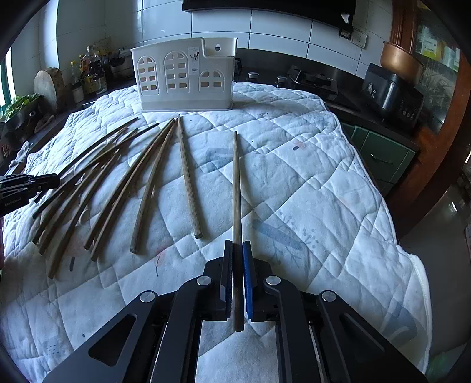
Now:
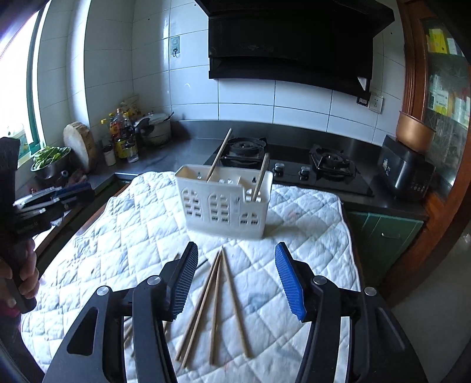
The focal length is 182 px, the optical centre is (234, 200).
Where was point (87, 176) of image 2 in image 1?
[54, 116]
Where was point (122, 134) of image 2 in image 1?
[91, 69]
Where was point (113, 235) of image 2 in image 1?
[66, 138]
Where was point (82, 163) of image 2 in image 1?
[50, 105]
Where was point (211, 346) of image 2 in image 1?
[137, 221]
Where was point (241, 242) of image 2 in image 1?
[203, 113]
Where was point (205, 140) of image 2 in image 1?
hidden
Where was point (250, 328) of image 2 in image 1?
[206, 189]
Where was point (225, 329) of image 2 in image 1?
[166, 193]
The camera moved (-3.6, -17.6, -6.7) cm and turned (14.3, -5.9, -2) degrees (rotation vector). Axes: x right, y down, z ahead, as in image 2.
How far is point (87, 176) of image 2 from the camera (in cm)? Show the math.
In image 1: (54, 116)
Lens distortion: too large to triangulate
Depth ≈ 72.0 cm
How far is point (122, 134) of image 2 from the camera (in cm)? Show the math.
In image 1: (91, 69)
Lens distortion: too large to triangulate
Depth ≈ 78.7 cm
